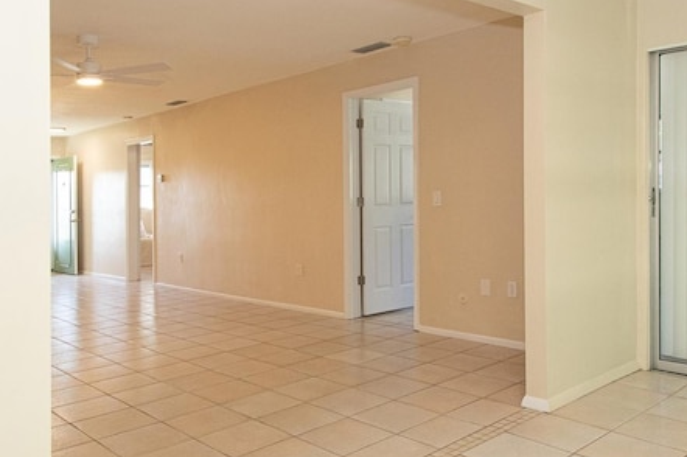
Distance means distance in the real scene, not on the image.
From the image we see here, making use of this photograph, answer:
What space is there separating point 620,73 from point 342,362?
2.54 metres

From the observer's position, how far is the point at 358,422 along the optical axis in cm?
315

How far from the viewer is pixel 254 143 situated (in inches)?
271

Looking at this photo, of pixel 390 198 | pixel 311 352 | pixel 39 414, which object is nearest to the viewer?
pixel 39 414

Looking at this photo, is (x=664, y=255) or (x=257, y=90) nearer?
(x=664, y=255)

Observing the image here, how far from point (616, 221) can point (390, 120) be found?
2874 mm

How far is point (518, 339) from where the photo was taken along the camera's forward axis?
180 inches

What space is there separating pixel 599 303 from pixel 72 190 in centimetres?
907

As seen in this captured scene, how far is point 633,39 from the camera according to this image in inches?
153

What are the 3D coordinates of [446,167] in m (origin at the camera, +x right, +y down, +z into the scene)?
(0.81, -0.48, 5.00)

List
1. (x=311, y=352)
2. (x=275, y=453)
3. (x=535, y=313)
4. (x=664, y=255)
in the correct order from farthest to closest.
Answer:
1. (x=311, y=352)
2. (x=664, y=255)
3. (x=535, y=313)
4. (x=275, y=453)

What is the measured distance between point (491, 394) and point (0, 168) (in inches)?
110

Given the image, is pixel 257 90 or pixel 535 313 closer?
pixel 535 313

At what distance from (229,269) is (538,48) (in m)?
4.90

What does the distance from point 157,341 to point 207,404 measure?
1.85 metres

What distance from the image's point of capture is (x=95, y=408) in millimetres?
3482

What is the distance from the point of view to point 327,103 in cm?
601

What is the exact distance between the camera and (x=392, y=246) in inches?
245

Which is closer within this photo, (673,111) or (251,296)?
(673,111)

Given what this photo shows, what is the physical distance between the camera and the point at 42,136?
1.63m

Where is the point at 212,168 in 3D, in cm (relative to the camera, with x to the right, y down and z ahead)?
(-155, -71, 759)

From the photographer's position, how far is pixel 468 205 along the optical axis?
486cm

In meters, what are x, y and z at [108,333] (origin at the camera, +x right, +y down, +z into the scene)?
(-2.02, 0.90, 5.55)
